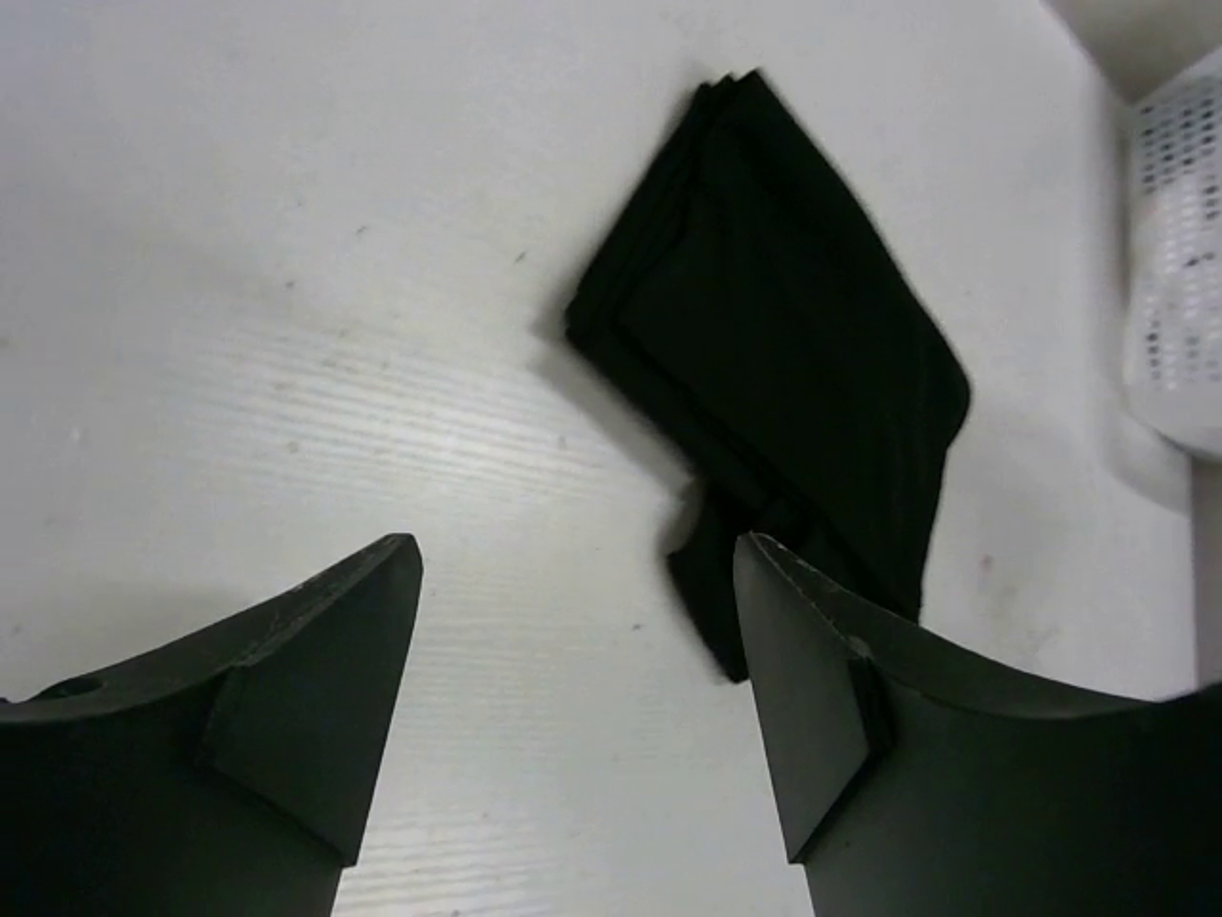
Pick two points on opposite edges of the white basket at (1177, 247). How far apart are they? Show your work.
True size ≈ 29.0 cm
Edges: (1171, 79), (1171, 440)
Size in the image = 440 - 79 = 361 px
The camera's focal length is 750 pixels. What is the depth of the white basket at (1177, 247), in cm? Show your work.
Depth = focal length * true size / size in the image = 750 * 29.0 / 361 = 60.2 cm
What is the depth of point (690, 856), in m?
0.28
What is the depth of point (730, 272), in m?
0.30
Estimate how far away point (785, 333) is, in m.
0.31
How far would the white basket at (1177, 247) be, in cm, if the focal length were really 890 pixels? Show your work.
Depth = focal length * true size / size in the image = 890 * 29.0 / 361 = 71.5 cm
